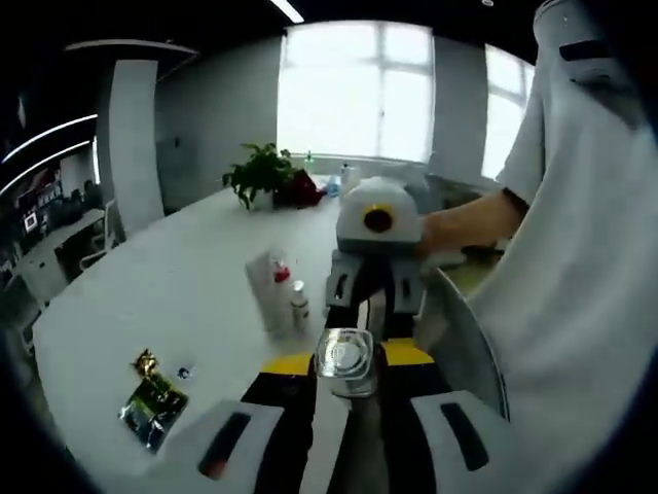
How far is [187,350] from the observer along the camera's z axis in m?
0.35

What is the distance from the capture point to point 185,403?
0.24 metres

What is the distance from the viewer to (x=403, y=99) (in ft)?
6.12

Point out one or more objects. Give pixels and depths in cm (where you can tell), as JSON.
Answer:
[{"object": "clear cap", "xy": [344, 357]}, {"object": "gold wrapper", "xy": [145, 361]}, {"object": "potted plant", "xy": [261, 176], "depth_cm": 96.1}, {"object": "green packet", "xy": [155, 403]}, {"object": "small bottle", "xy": [300, 305], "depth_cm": 38.3}, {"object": "white table", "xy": [185, 279], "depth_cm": 55.5}]

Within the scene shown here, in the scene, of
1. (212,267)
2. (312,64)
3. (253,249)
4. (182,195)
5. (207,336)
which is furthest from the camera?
(182,195)

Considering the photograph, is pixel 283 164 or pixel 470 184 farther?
pixel 470 184

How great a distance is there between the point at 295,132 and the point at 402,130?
1215mm

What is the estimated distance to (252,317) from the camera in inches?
18.03

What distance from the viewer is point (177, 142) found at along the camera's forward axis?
2.42 metres

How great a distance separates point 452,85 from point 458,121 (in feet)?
1.40

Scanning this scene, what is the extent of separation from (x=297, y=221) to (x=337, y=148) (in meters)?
1.67

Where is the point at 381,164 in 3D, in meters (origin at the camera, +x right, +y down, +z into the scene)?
(0.530, -0.901, 2.228)

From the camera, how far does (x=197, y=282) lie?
548 millimetres

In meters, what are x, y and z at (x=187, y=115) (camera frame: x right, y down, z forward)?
(-2.143, -1.918, 2.226)

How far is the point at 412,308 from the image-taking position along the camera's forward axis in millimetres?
165

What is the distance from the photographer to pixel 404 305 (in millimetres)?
167

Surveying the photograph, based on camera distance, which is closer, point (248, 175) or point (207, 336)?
point (207, 336)

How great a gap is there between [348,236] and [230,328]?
386 millimetres
